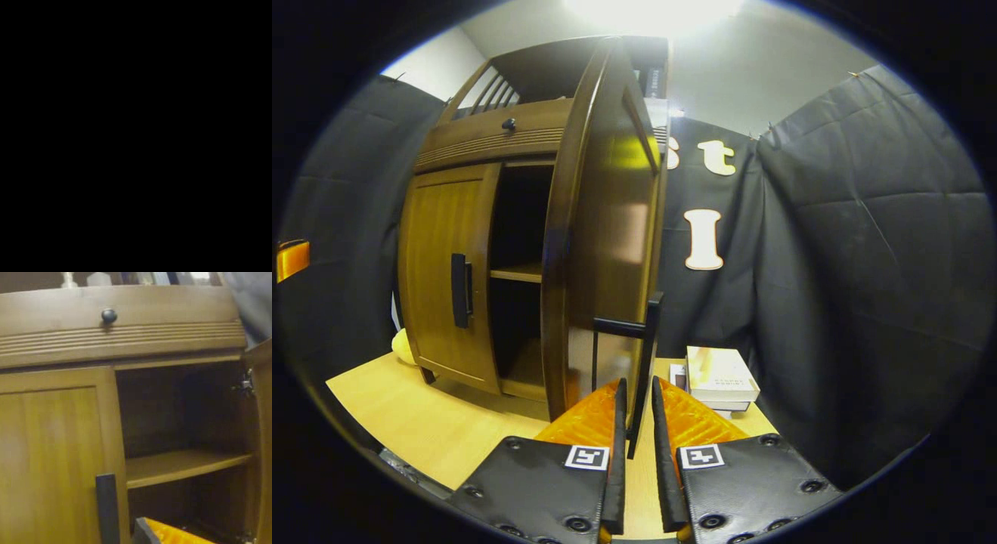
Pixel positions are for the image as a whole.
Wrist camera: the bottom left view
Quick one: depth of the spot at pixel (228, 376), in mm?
569 mm
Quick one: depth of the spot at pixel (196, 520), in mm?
692 mm
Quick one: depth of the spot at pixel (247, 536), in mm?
520 mm
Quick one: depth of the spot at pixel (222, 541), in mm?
596 mm
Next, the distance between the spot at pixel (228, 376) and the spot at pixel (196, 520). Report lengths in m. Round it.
0.41 m
